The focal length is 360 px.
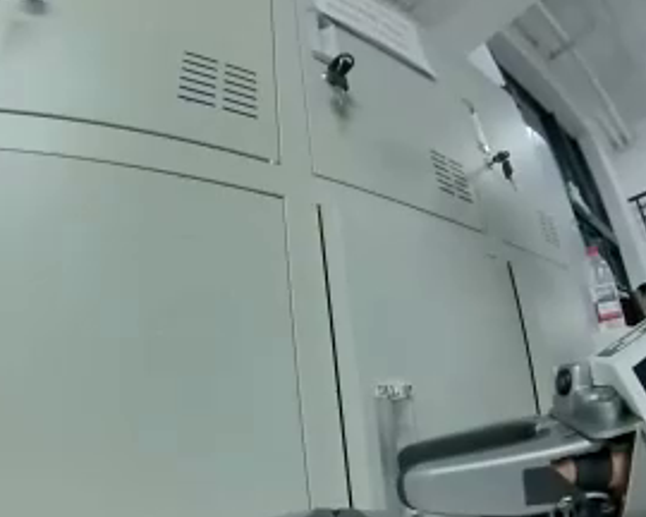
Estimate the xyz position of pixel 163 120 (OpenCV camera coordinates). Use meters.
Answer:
(-0.112, -0.101, 0.249)

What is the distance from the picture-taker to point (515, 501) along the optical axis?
14.3 centimetres

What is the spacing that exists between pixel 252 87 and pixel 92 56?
131 mm

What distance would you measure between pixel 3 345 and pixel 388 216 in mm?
305

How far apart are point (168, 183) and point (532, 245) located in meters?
0.511

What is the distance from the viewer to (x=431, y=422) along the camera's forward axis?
0.266 metres

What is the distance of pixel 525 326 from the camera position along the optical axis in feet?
1.346

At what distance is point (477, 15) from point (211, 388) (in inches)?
68.52

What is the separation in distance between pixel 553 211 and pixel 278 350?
66.6cm

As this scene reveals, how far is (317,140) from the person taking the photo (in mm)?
327

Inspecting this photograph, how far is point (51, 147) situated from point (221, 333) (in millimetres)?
160

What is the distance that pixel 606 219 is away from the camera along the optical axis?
4.363 metres

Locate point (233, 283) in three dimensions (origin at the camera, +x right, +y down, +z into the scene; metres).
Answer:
(-0.057, 0.015, 0.226)

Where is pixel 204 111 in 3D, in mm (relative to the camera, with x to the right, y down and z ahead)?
(-90, -115, 272)

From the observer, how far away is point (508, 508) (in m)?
0.143

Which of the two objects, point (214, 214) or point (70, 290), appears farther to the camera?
point (214, 214)

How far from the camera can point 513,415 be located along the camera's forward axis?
0.330 metres

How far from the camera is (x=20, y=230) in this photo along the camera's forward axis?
0.555 feet

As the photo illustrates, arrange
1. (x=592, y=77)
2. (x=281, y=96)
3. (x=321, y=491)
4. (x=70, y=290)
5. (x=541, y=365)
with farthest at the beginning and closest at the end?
(x=592, y=77) → (x=541, y=365) → (x=281, y=96) → (x=321, y=491) → (x=70, y=290)

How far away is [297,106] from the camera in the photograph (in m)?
0.332

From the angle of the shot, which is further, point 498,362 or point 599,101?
point 599,101

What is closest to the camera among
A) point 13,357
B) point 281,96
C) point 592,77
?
point 13,357

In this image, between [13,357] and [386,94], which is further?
[386,94]
